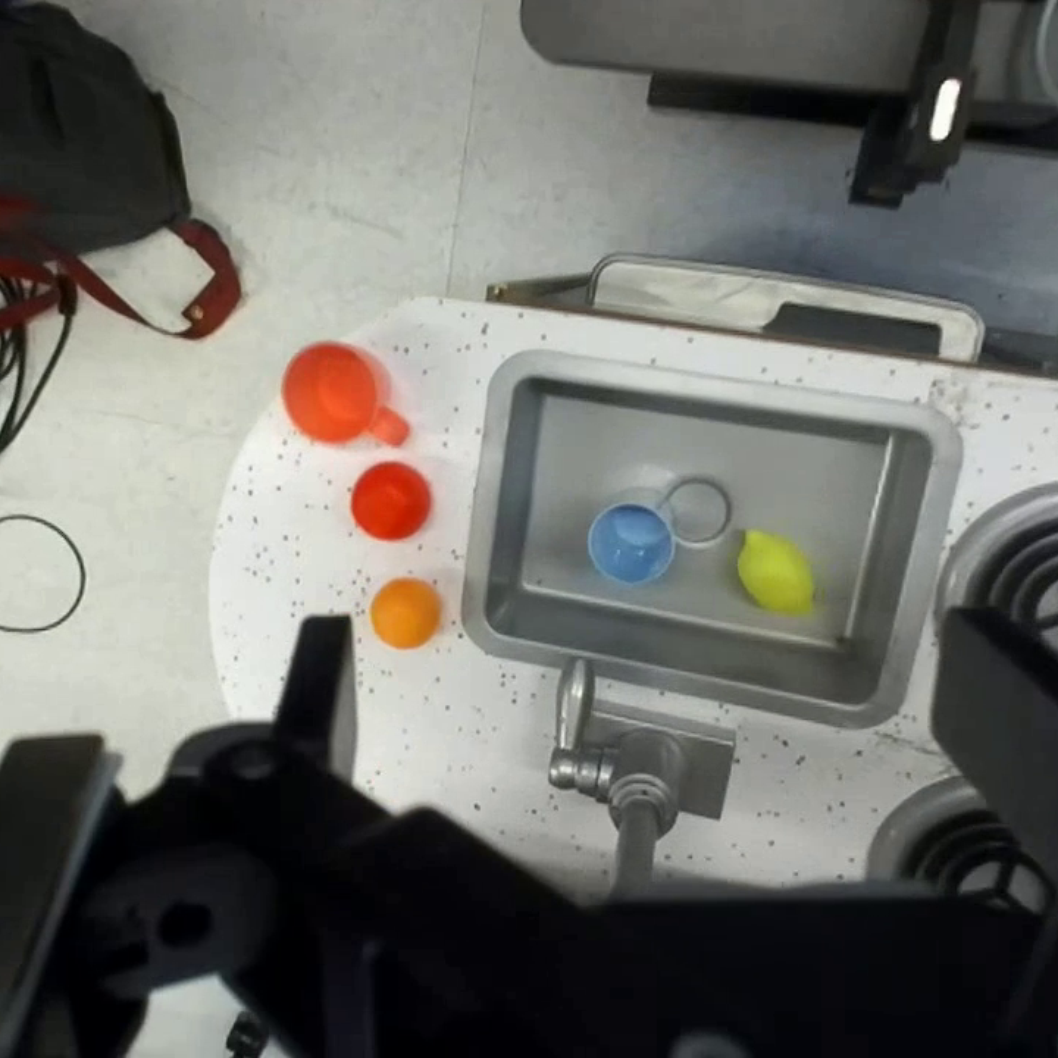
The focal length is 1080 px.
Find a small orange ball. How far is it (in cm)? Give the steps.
Location: (404, 613)
Endpoints: (369, 612), (443, 612)
Span in pixels = 443 - 369 = 74 px
Real span ≈ 4.3 cm
Depth = focal length * real span / span in pixels = 1080 * 4.3 / 74 = 62.8 cm
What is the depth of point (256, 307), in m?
1.250
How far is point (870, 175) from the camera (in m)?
0.460
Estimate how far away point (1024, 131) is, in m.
0.999
